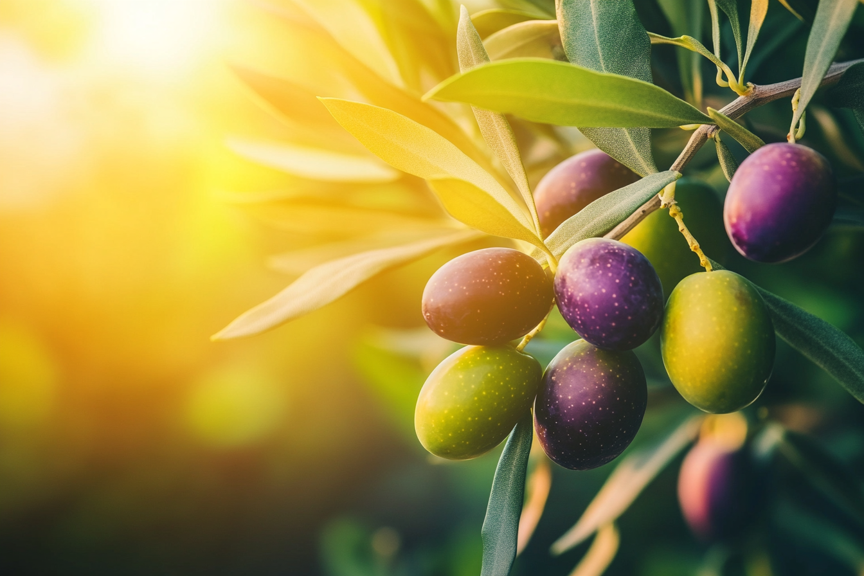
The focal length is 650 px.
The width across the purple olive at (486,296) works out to 1.6 cm.
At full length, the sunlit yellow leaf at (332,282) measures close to 6.0 cm.
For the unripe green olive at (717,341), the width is 1.9 cm.
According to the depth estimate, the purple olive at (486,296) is 10.8 cm from the camera.
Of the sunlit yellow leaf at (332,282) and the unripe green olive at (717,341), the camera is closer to the unripe green olive.
